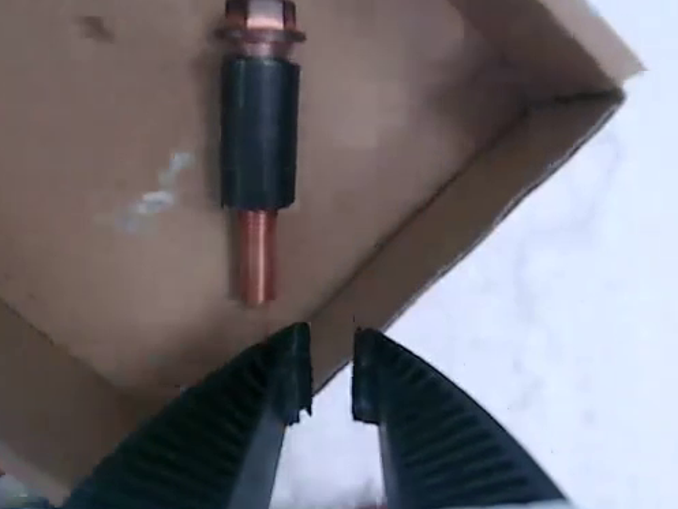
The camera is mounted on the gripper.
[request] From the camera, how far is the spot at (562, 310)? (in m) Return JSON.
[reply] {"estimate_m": 0.167}
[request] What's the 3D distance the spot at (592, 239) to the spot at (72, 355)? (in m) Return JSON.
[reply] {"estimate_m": 0.145}
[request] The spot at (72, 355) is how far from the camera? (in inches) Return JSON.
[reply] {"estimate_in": 6.8}
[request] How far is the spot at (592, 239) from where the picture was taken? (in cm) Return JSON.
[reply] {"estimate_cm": 16.1}
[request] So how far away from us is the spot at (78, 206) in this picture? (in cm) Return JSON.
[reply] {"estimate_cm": 16.2}
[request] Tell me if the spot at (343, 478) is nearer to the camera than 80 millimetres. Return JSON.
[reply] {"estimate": false}
